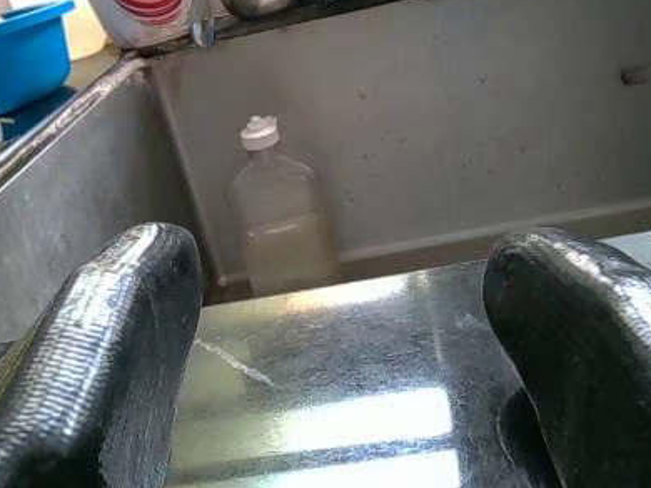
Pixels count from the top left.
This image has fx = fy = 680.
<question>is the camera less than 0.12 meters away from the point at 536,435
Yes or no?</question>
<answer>Yes</answer>
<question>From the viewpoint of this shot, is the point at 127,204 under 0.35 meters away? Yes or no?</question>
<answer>No</answer>
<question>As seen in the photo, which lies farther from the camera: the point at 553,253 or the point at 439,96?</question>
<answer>The point at 439,96</answer>
